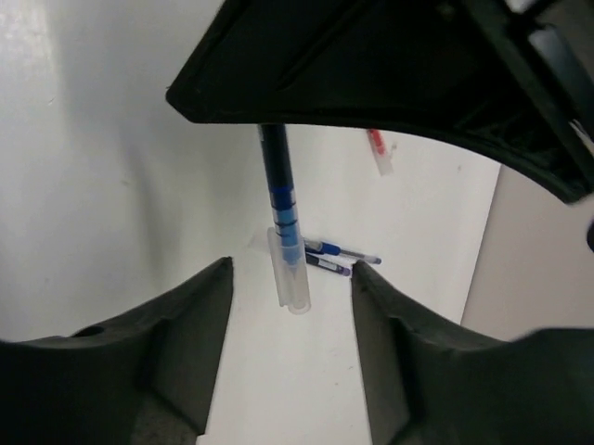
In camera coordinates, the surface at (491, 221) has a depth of 64.2 cm.
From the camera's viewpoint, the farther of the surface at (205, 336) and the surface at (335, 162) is the surface at (335, 162).
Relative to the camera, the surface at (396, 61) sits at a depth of 9.2 cm.
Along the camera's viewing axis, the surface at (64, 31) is 18.8 cm out.
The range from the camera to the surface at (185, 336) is 9.2 cm.
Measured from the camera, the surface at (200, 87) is 10.8 cm away.
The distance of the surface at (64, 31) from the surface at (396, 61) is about 18.6 cm.
